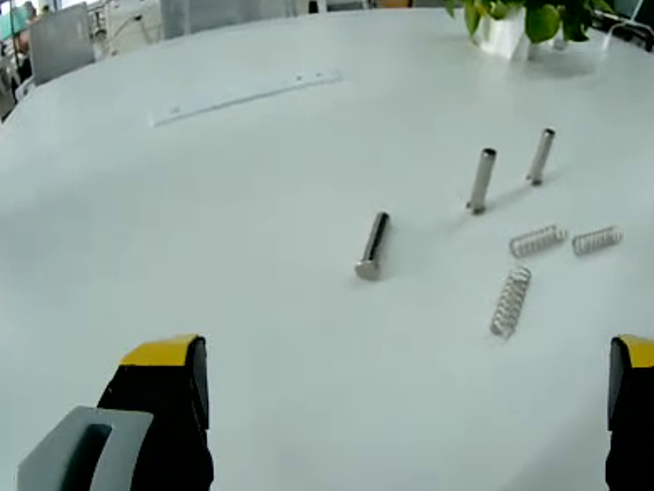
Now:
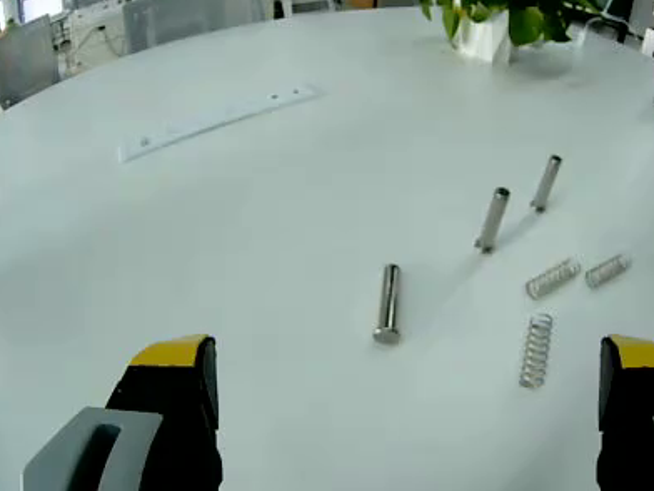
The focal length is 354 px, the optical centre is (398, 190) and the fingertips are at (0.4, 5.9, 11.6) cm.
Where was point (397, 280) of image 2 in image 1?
[386, 226]
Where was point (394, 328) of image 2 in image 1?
[375, 262]
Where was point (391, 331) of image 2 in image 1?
[372, 265]
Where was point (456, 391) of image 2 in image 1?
[426, 329]
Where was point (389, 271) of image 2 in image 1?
[380, 218]
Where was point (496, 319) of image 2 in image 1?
[476, 270]
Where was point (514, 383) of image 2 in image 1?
[486, 330]
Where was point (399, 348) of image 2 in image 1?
[378, 285]
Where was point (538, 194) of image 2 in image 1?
[533, 167]
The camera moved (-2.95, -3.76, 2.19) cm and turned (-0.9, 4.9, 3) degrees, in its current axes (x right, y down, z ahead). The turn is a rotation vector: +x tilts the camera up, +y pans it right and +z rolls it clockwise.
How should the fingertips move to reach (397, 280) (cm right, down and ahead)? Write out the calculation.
In image 1: (386, 226)
Lens distortion: small
Corrected for the turn = (386, 226) rotated by (0.9, -4.9, -3) degrees = (357, 222)
Shift in y = 222 - 280 = -58 px
Pixels from centre = 222 - 190 = 32 px
Depth = (focal length × move down - pixels from centre × move ahead) / shift = (354 × (-3.76) - 32 × 2.19) / (-58) = (-1331.04 - 70.08) / (-58) = -1401.12 / (-58) = 24.2 cm
Right of the camera ≈ -0.1 cm
Down from the camera ≈ 6.3 cm
From the fingertips = (right, down, depth) - fingertips = (-0.1, 6.3, 24.2) - (0.4, 5.9, 11.6) = (-0.5, 0.4, 12.6) cm
Would closing now pinch that exact spot? no
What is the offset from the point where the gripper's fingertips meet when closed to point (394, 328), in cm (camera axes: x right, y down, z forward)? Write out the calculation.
In image 1: (375, 262)
Lens distortion: too large to triangulate
Estimated depth ≈ 20.6 cm
Right of the camera ≈ -0.3 cm
Down from the camera ≈ 8.4 cm
From the fingertips = (right, down, depth) - fingertips = (-0.3, 8.4, 20.6) - (0.4, 5.9, 11.6) = (-0.7, 2.5, 9.0) cm
Would closing now pinch that exact spot? no
